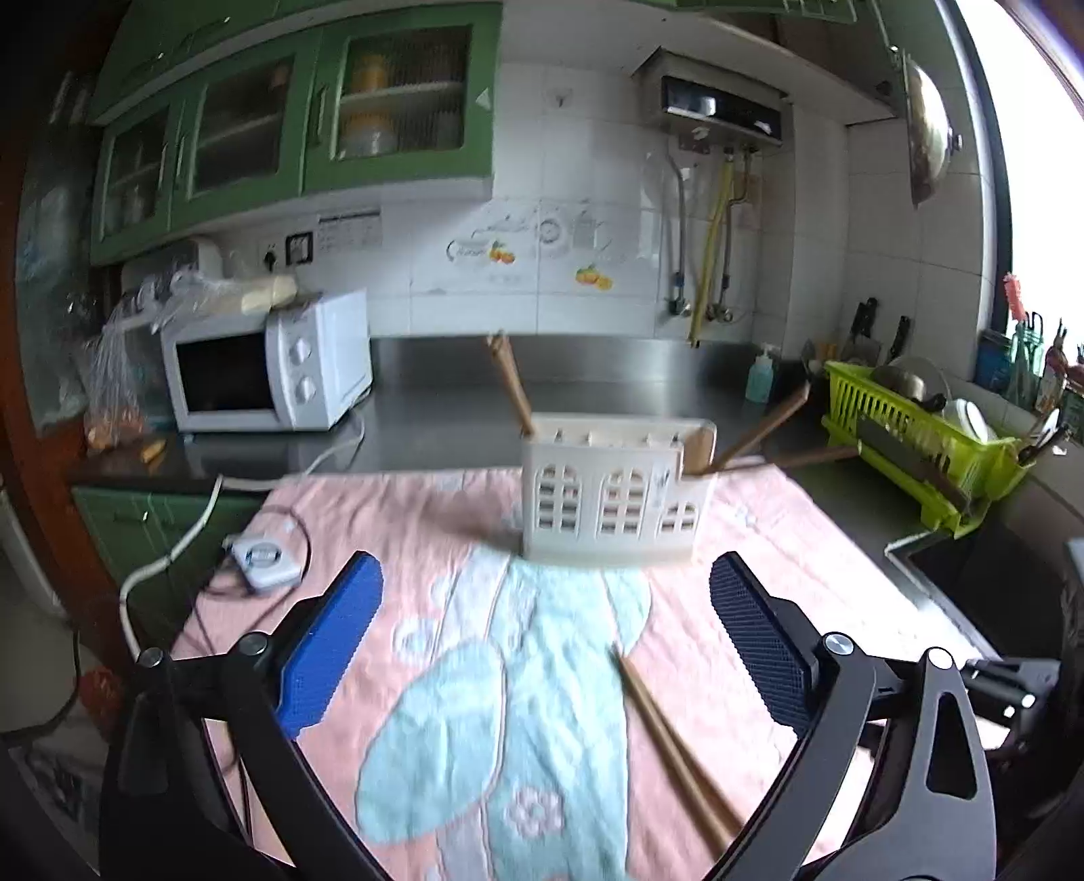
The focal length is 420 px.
Tapping the soap bottle seen at x=762, y=374 on its left edge sends it which way, away from the centre or toward the centre of the image?

away from the centre

Which way should the camera pan to push the soap bottle seen at x=762, y=374 out of the frame as quickly as possible: left or right?

left

